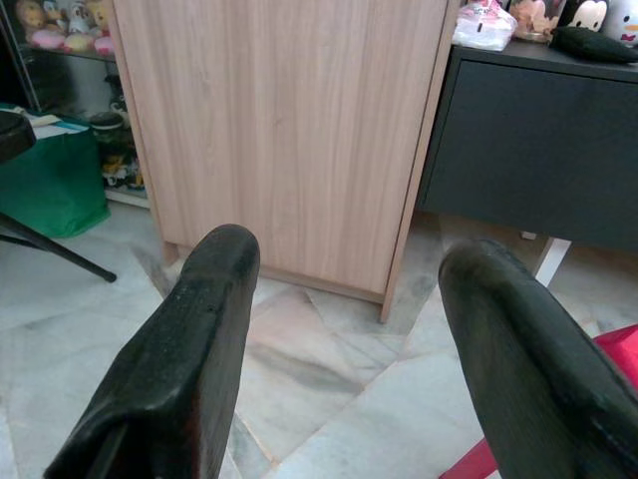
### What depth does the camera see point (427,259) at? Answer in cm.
114.3 cm.

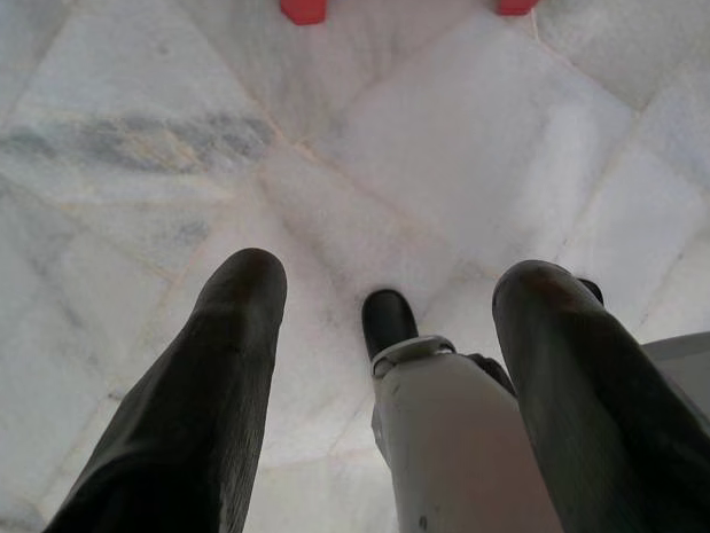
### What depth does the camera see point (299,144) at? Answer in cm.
61.7 cm.

